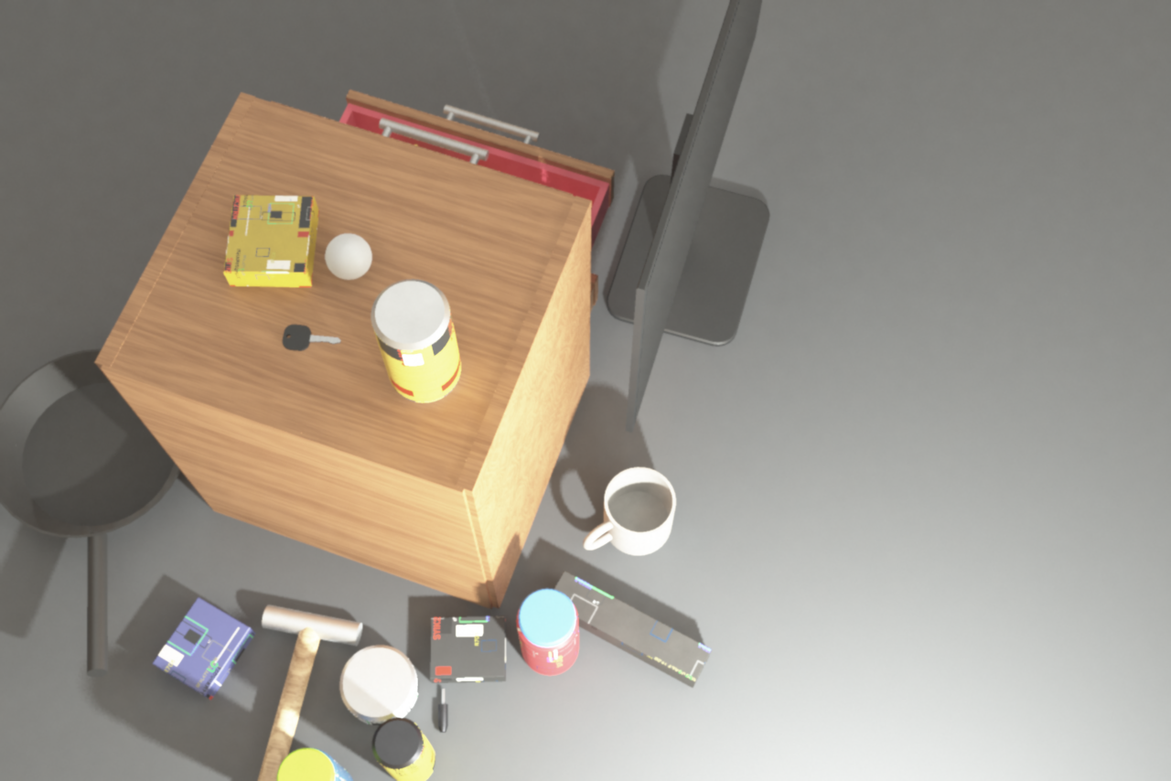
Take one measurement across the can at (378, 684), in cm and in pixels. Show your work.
Actual span ≈ 8.4 cm
Endpoints: (342, 697), (415, 671)
Span in pixels = √((415 - 342)² + (697 - 671)²) = 77 px
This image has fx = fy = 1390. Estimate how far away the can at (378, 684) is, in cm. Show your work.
Distance = focal length × actual span / span in pixels = 1390 × 8.4 / 77 = 151.6 cm
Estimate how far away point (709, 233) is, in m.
1.79
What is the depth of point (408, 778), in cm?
148.1
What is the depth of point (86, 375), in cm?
170.8
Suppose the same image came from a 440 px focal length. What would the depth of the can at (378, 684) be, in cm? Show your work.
Distance = focal length × actual span / span in pixels = 440 × 8.4 / 77 = 48.0 cm
